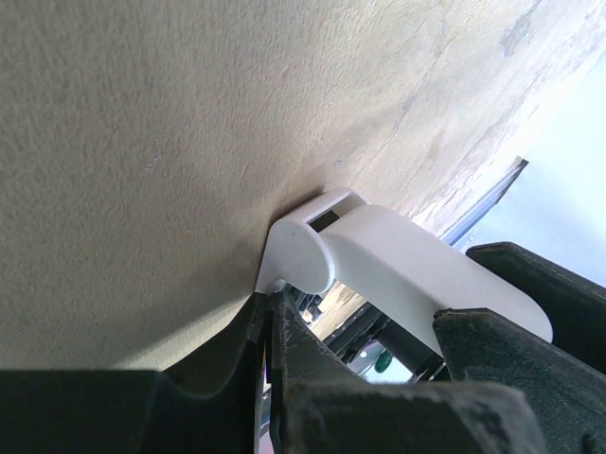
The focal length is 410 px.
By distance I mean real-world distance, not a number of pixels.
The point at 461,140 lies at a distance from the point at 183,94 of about 205 mm.
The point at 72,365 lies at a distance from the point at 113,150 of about 62 mm.
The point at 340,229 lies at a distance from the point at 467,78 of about 107 mm.
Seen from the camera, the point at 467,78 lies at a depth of 176 mm.
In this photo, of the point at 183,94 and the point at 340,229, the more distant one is the point at 340,229.
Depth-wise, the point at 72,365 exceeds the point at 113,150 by 31 mm.
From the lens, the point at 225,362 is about 81 mm away.
